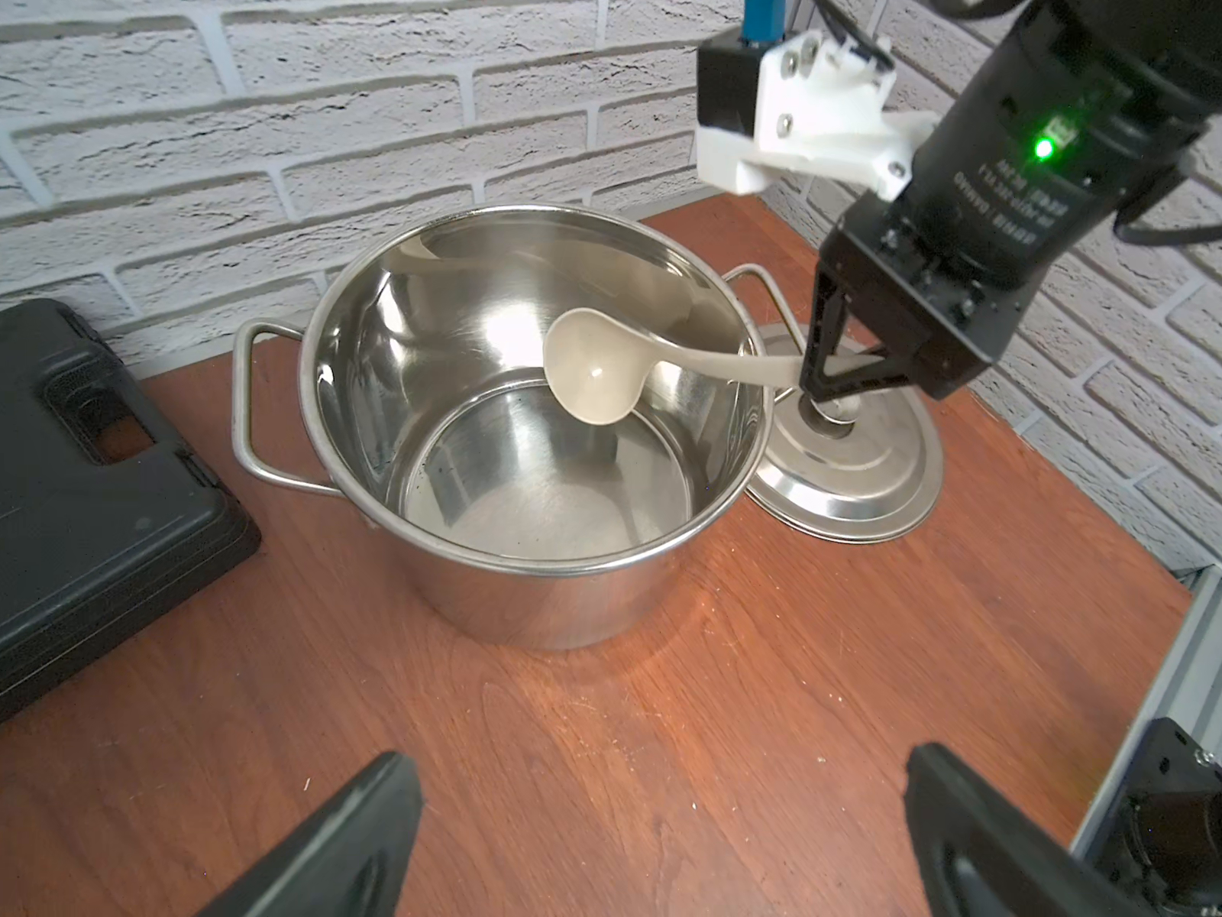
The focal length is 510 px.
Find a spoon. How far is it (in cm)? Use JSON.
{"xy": [602, 354], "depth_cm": 35.4}
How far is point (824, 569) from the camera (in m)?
0.454
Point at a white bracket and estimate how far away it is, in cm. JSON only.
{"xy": [826, 131], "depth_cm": 19.2}
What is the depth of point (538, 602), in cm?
28.1
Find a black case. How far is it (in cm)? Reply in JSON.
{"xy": [88, 529], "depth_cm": 30.0}
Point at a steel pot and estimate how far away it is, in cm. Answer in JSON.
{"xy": [536, 513], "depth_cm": 41.9}
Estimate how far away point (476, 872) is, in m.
0.308
